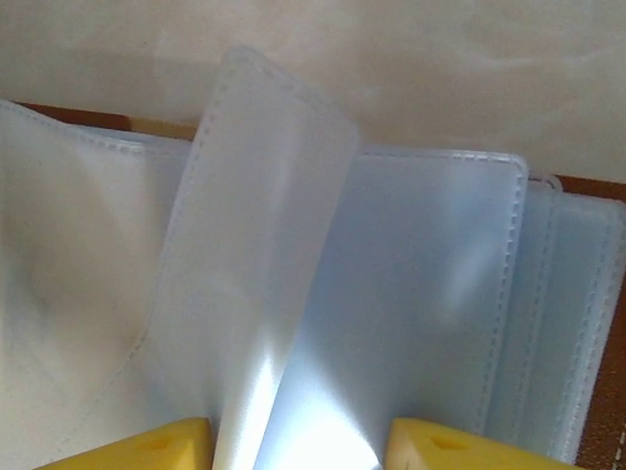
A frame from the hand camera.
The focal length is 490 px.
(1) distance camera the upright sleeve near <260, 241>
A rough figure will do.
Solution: Seen from the camera, the upright sleeve near <260, 241> lies at a depth of 0.08 metres.
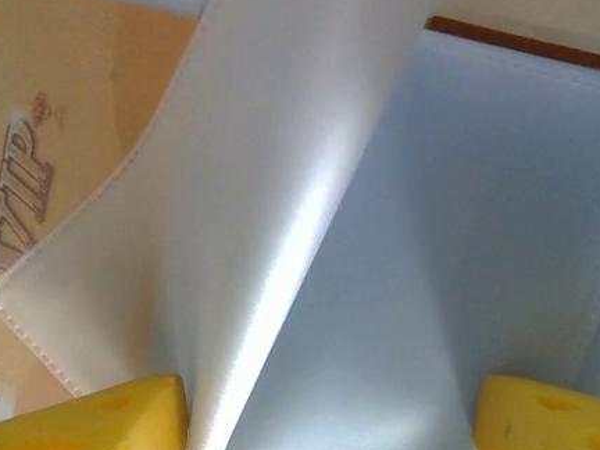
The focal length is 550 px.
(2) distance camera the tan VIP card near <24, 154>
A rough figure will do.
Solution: Seen from the camera, the tan VIP card near <24, 154> lies at a depth of 0.10 metres.
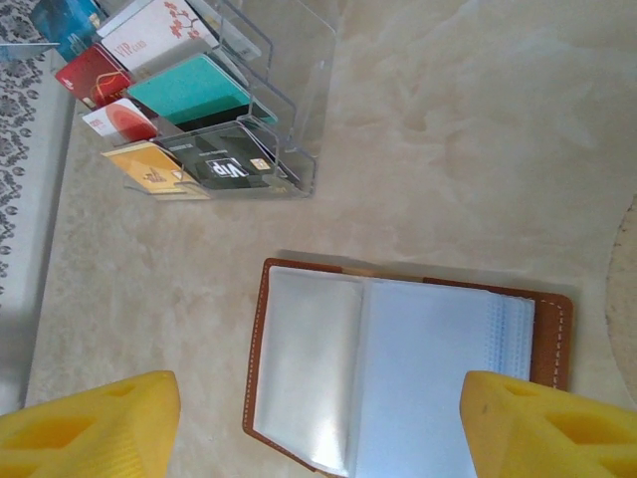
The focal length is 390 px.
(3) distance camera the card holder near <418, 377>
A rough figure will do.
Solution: Seen from the camera, the card holder near <418, 377> lies at a depth of 0.16 metres.
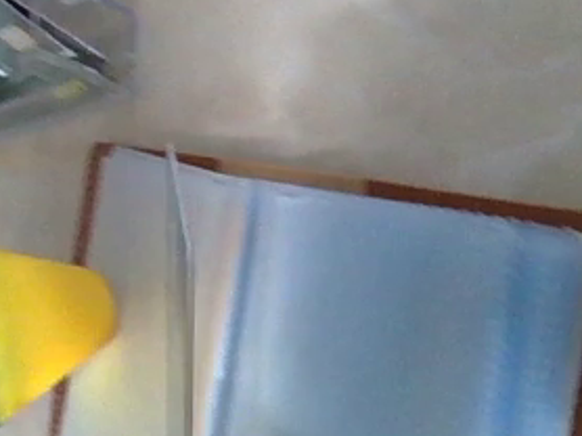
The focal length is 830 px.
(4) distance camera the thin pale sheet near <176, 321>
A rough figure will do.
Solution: Seen from the camera, the thin pale sheet near <176, 321> lies at a depth of 0.19 metres.
